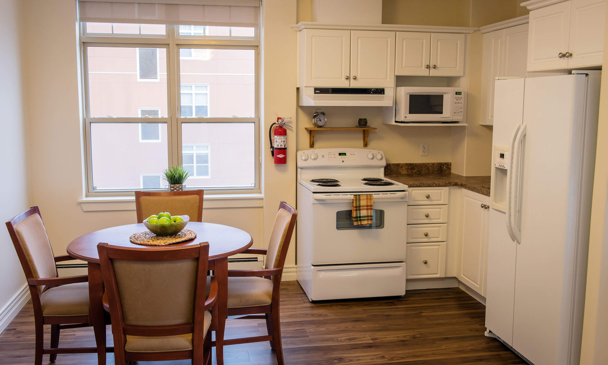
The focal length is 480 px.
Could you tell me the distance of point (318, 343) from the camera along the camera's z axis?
301cm

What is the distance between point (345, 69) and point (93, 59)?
81.1 inches

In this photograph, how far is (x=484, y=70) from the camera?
4.04 m

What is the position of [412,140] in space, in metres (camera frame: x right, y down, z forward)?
(1.00, -0.38, 4.43)

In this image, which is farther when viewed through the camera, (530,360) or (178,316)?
(530,360)

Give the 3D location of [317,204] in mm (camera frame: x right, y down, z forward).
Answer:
(103, 166, 3600)

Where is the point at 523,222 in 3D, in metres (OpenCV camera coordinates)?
(1.21, 0.22, 2.66)

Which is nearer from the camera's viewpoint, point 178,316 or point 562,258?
point 178,316

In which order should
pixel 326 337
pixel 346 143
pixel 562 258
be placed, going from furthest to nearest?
1. pixel 346 143
2. pixel 326 337
3. pixel 562 258

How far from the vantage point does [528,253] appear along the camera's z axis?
2.63 m

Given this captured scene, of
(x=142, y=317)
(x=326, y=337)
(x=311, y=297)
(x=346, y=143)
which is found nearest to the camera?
(x=142, y=317)

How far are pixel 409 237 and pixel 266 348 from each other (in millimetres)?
1523

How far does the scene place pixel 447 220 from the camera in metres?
3.90

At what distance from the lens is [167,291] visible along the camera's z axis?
6.44ft

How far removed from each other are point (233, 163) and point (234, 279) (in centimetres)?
164

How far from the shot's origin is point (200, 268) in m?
1.95

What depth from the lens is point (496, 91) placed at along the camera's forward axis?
292 cm

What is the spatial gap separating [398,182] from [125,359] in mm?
2517

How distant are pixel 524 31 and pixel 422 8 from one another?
3.31 feet

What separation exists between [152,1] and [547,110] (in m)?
3.03

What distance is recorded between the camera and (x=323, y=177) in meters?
4.14

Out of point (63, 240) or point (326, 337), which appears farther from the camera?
point (63, 240)

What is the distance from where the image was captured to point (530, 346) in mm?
2656
